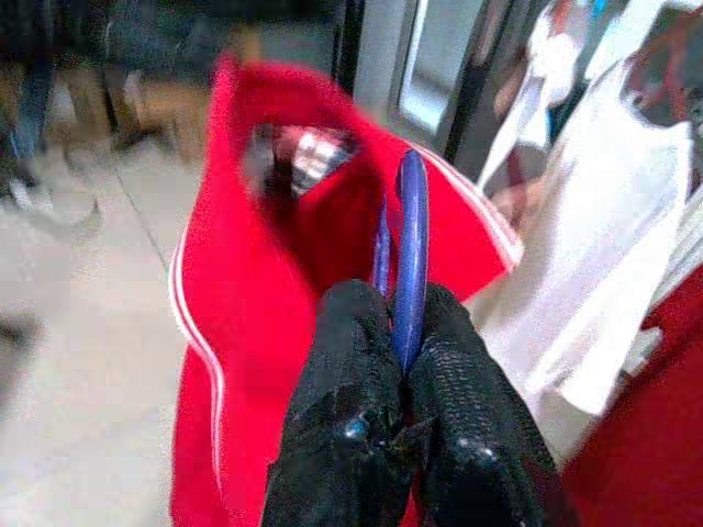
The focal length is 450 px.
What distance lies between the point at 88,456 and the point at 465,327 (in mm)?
1000

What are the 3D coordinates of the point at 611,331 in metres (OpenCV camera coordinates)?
(0.254, 0.070, 0.434)

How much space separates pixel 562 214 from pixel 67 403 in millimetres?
985

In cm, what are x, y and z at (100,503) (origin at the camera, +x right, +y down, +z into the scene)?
(-45.6, 43.8, 79.3)

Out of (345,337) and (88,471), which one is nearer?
(345,337)

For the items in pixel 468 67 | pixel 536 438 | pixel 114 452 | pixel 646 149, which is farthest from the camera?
pixel 114 452

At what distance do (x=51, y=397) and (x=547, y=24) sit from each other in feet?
3.600

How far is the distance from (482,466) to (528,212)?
18.28 inches

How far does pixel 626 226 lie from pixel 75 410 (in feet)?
3.331

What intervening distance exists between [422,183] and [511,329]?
1.866 ft

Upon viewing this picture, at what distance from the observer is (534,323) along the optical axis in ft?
1.805

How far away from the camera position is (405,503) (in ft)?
0.198

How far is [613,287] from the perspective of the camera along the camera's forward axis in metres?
0.421

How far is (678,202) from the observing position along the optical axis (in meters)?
0.371

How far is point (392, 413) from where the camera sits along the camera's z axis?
0.198ft

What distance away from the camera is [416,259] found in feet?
0.251

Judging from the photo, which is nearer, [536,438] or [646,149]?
[536,438]

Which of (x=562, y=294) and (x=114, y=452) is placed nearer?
(x=562, y=294)

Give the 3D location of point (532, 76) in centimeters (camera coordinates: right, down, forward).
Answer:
(17.7, -18.2, 43.5)

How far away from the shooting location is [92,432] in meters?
0.871

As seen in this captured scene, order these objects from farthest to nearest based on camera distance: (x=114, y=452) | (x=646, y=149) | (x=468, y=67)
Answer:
(x=114, y=452) → (x=468, y=67) → (x=646, y=149)

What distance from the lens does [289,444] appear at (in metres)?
0.061

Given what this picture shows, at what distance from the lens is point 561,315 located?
0.499 meters
